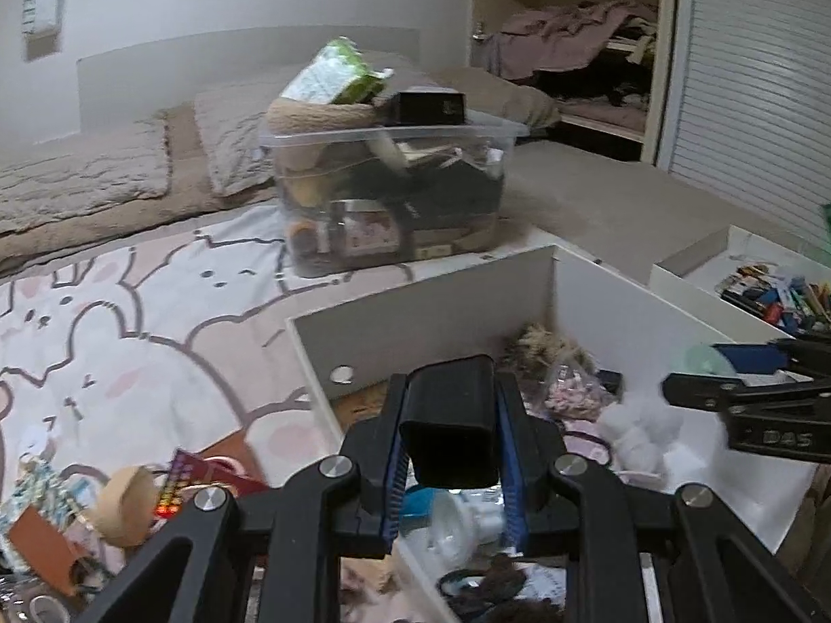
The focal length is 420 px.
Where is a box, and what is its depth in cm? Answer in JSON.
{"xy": [364, 196], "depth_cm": 55.1}
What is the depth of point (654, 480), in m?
0.266
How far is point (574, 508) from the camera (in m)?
0.069
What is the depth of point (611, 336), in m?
0.368
